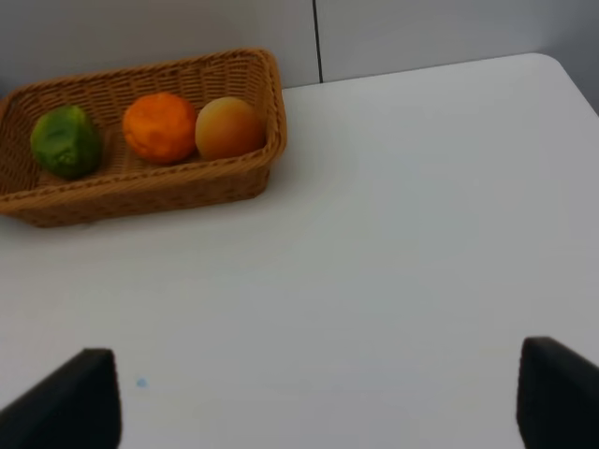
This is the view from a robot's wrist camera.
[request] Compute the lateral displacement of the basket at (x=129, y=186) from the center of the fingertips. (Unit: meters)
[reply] left by 0.149
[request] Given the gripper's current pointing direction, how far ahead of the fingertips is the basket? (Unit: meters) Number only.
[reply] 0.367
